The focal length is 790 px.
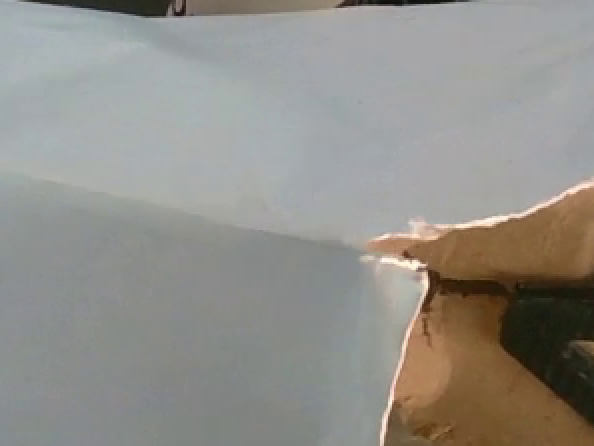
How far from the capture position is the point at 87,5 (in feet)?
1.474

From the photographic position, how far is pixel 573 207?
0.563ft

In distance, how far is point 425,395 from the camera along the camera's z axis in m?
0.177

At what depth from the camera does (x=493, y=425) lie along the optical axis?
0.573ft
